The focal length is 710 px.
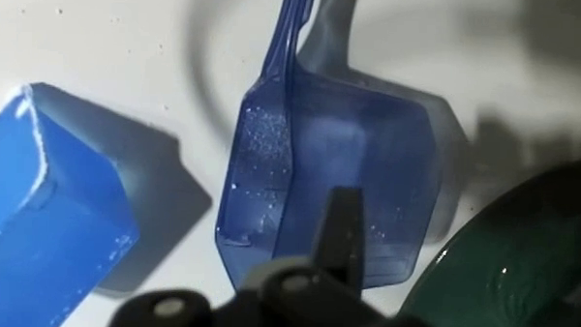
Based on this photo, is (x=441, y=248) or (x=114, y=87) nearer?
(x=114, y=87)

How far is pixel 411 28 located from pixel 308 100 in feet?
0.18

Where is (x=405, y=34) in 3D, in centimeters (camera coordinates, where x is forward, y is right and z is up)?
(29.8, 4.9, 5.5)

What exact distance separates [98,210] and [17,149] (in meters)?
0.06

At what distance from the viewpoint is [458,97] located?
0.32m

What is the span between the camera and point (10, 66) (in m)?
0.27

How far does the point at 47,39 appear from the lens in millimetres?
269

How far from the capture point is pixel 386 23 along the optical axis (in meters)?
0.29

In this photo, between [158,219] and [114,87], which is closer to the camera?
[114,87]

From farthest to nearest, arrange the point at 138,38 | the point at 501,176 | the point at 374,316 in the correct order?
the point at 501,176
the point at 138,38
the point at 374,316

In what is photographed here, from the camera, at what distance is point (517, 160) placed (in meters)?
0.34

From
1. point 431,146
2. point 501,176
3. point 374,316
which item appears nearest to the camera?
point 374,316

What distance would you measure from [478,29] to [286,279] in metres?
0.22

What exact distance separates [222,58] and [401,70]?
0.08 meters

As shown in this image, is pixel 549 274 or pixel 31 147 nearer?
pixel 31 147

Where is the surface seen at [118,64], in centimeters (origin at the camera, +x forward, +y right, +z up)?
(27.7, -6.2, 3.7)

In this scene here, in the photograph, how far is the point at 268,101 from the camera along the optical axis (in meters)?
0.29

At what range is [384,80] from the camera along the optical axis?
1.001 ft

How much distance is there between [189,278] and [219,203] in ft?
0.13

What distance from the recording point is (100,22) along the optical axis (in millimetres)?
269

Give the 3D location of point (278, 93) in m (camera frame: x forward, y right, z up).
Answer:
(0.290, -0.004, 0.028)

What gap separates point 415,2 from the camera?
29.3cm

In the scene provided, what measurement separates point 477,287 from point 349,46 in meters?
0.14
